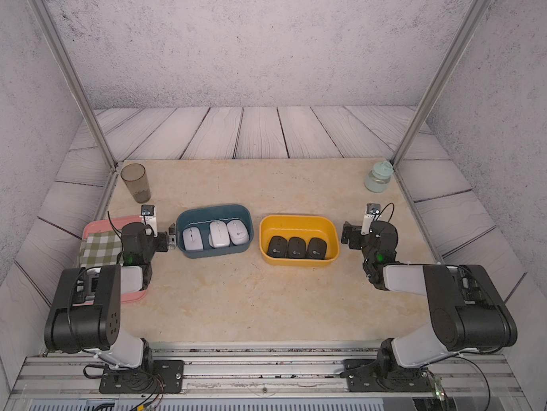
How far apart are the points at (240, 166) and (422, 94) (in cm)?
70.5
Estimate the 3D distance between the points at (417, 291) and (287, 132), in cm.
74.0
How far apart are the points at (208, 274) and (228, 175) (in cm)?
42.5
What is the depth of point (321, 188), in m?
1.164
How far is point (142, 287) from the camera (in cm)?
68.3
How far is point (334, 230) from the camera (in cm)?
95.1
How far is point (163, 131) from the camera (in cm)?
116.3
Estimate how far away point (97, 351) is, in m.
0.471
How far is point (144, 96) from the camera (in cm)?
105.5
